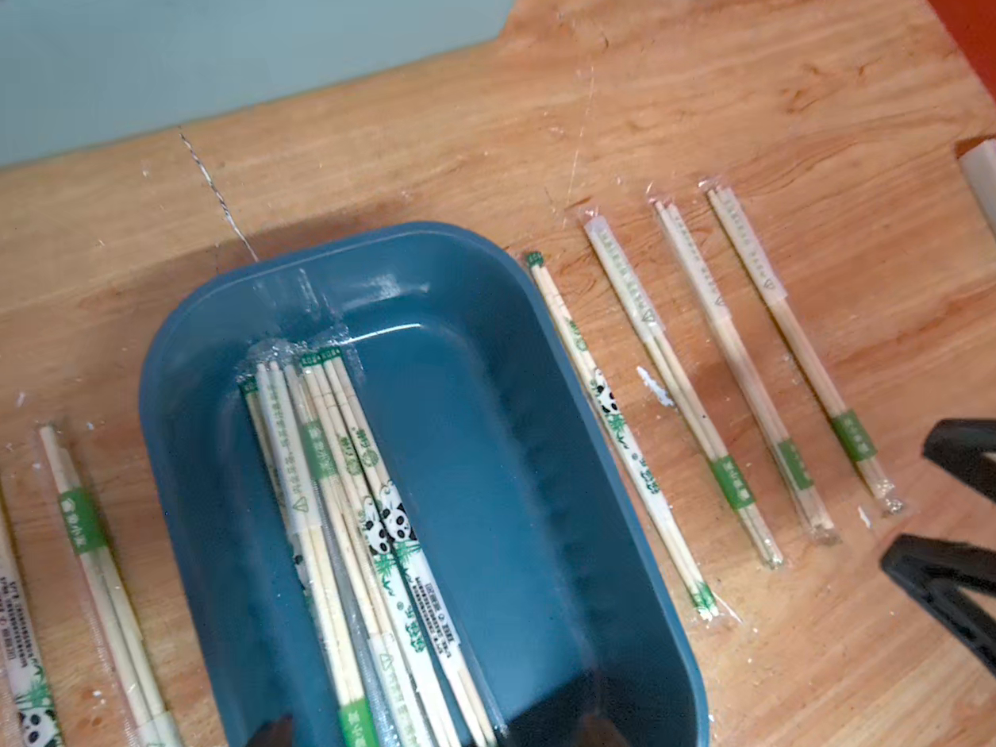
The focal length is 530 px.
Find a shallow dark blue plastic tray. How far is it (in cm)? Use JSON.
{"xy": [495, 449], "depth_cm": 27.2}
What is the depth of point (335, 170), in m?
0.29
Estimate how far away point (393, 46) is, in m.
0.29
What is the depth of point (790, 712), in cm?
27.4
